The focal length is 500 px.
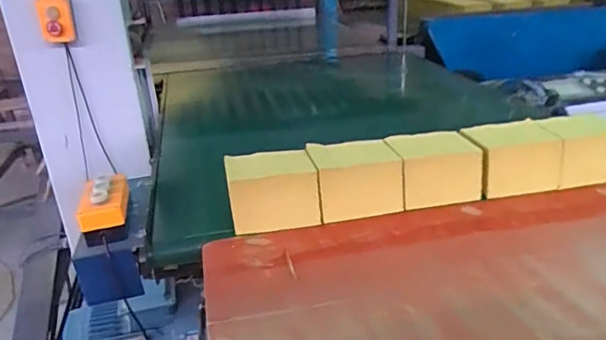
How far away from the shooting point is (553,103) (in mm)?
1843

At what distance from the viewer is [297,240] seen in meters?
0.884

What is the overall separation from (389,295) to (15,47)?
99.1 centimetres

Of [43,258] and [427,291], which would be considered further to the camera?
[43,258]

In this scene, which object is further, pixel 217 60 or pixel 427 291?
pixel 217 60

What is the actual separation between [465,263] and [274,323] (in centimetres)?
32.6

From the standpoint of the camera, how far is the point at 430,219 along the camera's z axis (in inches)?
36.83

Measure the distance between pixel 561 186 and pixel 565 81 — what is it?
4.434 feet

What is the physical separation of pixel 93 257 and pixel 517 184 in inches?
32.24

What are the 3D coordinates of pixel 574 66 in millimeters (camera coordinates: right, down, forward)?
(1359, -519, 2486)

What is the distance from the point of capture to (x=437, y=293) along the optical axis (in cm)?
72.9

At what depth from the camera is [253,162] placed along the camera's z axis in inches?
37.88

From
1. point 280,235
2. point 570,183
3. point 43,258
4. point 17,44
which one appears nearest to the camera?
point 280,235

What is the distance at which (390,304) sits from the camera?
28.30 inches

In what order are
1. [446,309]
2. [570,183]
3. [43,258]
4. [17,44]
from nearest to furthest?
[446,309]
[570,183]
[17,44]
[43,258]

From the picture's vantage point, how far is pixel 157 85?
2.066m

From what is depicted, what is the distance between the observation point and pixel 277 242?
2.908 ft

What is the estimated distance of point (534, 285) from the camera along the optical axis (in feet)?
2.482

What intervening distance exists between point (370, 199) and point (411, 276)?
0.206 m

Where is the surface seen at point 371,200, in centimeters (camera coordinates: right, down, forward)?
(12.9, 5.9, 94.3)

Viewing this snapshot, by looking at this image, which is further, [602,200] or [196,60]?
[196,60]

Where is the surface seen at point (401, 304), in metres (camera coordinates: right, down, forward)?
(0.142, 0.193, 0.716)
